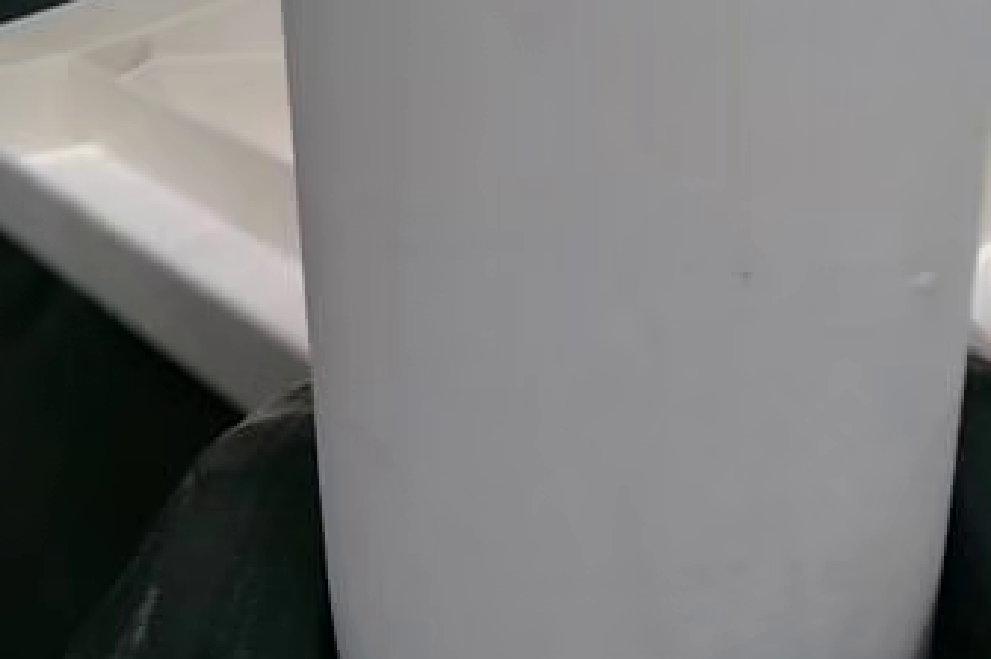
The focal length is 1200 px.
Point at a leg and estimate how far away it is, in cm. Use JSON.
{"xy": [643, 353], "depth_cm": 5.6}
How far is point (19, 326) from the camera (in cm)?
28.2
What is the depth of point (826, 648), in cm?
6.0
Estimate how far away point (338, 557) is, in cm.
6.5
